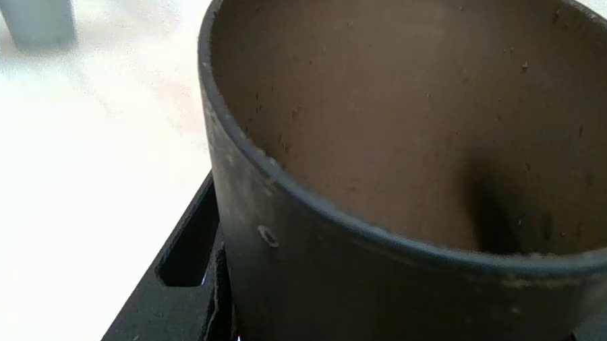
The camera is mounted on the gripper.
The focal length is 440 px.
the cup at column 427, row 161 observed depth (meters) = 0.123
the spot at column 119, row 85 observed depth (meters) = 0.467
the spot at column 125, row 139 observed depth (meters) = 0.400
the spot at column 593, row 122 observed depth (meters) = 0.084
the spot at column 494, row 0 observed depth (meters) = 0.100
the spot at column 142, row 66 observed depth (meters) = 0.502
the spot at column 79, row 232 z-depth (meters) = 0.314
